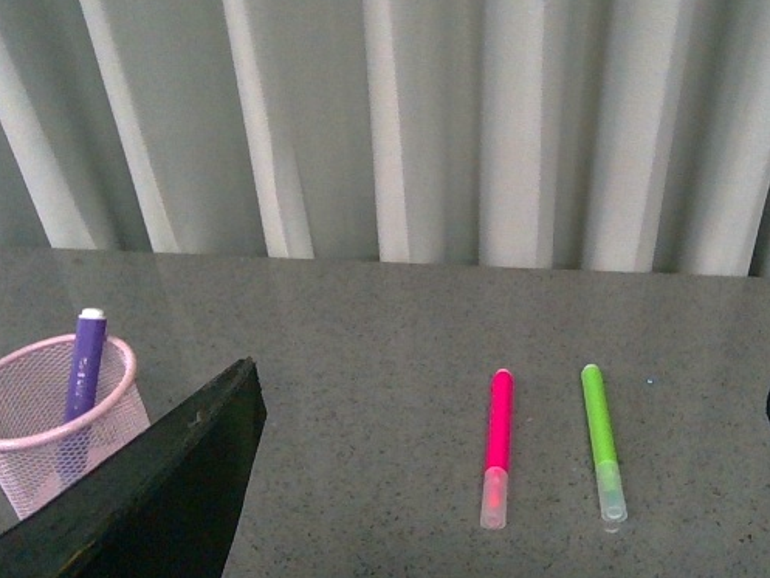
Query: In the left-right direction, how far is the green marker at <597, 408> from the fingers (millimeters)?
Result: Close to 95mm to the right.
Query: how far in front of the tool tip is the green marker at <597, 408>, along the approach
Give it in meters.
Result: Approximately 0.25m.
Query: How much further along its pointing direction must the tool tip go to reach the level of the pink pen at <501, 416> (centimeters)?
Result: 25cm ahead.
